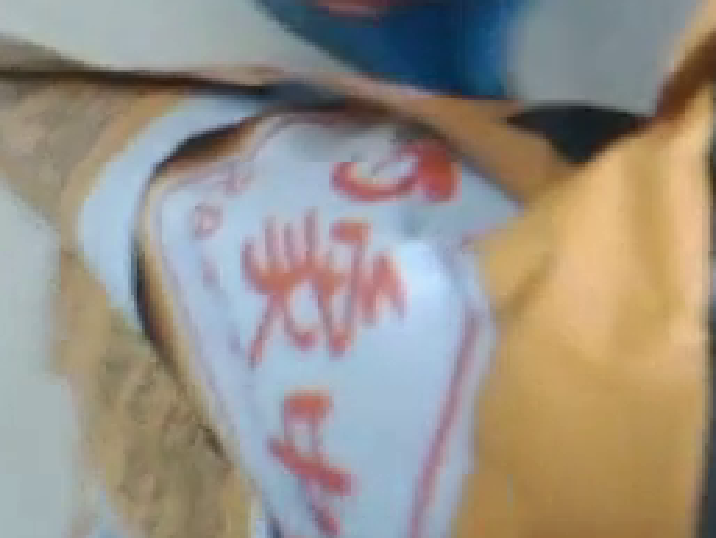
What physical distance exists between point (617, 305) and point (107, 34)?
0.573ft

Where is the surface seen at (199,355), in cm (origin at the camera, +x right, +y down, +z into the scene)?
(-1.2, 0.6, 10.3)

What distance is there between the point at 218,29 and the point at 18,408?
0.087 metres

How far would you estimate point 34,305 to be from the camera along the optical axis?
25.7 centimetres

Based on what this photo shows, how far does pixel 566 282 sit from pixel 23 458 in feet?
0.660

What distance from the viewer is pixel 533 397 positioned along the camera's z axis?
0.079 meters

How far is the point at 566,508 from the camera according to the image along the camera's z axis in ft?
0.264

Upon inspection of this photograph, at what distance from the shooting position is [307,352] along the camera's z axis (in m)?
0.092

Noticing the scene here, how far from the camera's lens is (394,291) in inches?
3.40

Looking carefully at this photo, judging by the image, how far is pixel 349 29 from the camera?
5.84 inches

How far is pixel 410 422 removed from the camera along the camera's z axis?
0.085 m

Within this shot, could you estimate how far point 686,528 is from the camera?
0.080 m

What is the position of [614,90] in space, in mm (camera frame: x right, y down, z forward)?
(33, -23, 173)

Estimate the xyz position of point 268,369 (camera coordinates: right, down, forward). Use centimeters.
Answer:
(-0.6, 0.7, 9.5)

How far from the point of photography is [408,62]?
0.151m
